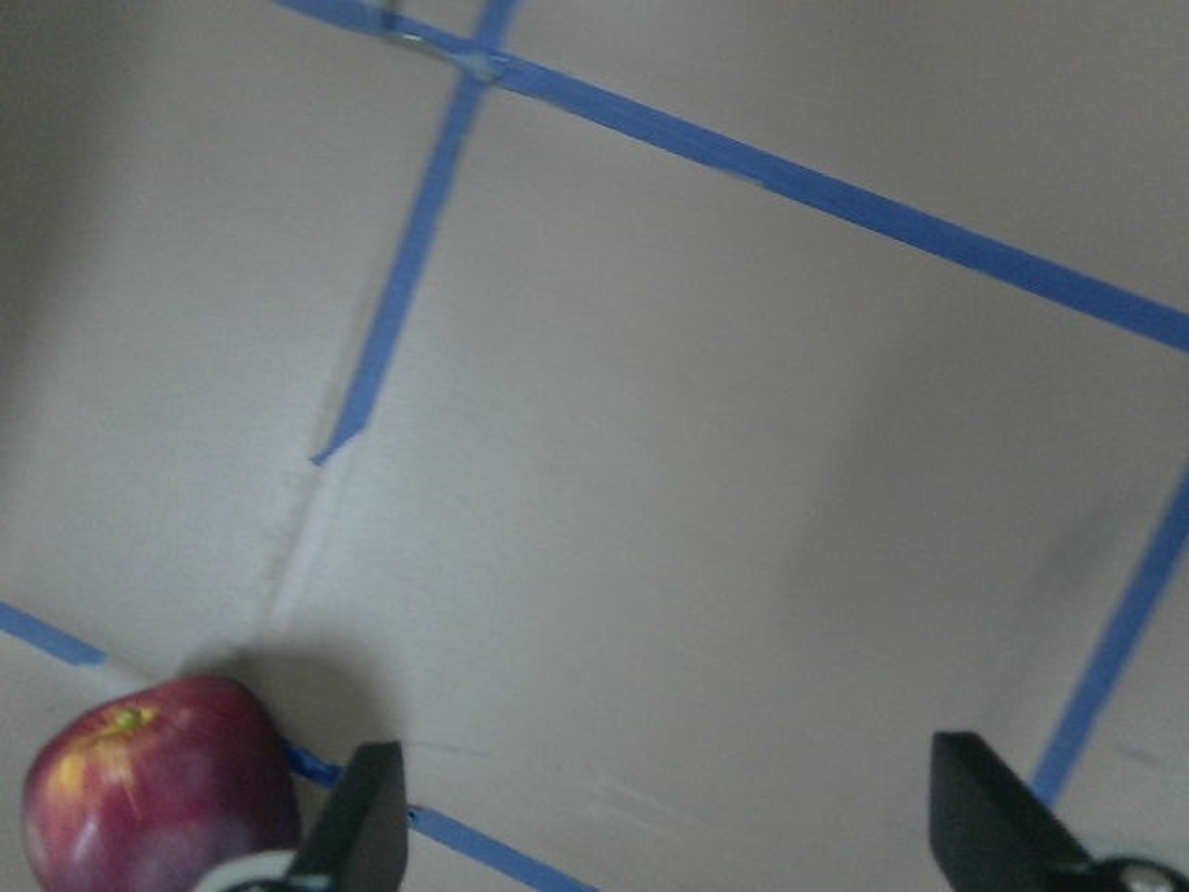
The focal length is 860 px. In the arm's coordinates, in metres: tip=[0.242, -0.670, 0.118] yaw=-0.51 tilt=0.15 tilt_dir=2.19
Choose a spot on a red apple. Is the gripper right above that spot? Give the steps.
Red apple: at (162, 785)
Spot straight below the gripper: (688, 609)
Error right in the picture ≈ -0.155 m
Error up in the picture ≈ -0.044 m
Picture right, in the arm's axes = (cos(yaw), sin(yaw)) = (cos(-0.51), sin(-0.51)) = (0.873, -0.488)
Picture up, in the arm's axes = (-sin(yaw), cos(yaw)) = (0.488, 0.873)
Move = error right × picture right + error up × picture up = -0.155 × (0.873, -0.488) + (-0.044) × (0.488, 0.873) = (-0.157, 0.037) m
Target = tip + move = (0.242, -0.670) + (-0.157, 0.037) = (0.085, -0.633) m
Distance to move = √((-0.157)² + 0.037²) = 0.161 m
Lined up (within 0.02 m)? 0.161 ≥ 0.02, so no
